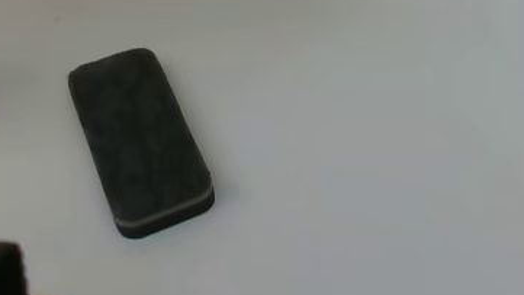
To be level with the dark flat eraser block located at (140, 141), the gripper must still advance 297 millimetres.
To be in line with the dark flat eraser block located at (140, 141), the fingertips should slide 100 millimetres to the left.
